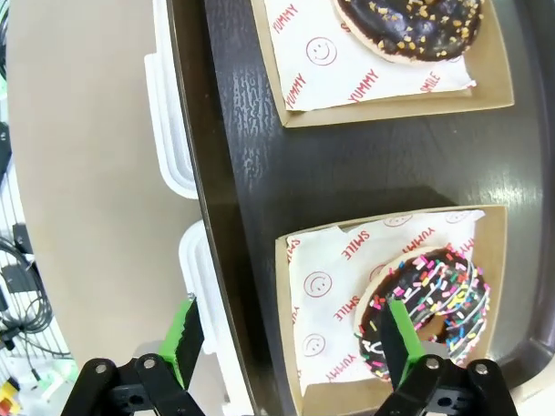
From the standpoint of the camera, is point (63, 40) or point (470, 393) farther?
point (63, 40)

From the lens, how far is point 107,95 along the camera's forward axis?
0.368m

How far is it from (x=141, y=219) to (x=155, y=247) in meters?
0.040

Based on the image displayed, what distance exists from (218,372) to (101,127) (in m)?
0.381

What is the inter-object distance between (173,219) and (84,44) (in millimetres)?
274

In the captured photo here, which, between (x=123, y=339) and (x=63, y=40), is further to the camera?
(x=123, y=339)

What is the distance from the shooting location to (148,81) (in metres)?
0.343

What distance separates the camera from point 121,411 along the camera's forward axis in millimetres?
89

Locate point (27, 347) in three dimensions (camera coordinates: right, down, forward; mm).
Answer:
(-583, 320, 560)

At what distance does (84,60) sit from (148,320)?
0.370 meters

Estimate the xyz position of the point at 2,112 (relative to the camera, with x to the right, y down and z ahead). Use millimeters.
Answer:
(-553, -198, 477)

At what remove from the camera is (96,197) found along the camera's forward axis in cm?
39.0

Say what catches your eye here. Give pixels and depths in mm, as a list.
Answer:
- sprinkled donut (428, 312): 160 mm

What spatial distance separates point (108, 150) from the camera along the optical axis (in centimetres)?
38.1

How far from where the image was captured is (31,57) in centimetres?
34.7

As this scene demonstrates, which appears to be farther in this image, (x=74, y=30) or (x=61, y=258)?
(x=61, y=258)

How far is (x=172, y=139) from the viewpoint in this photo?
0.368 metres

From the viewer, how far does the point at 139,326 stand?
1.387 feet
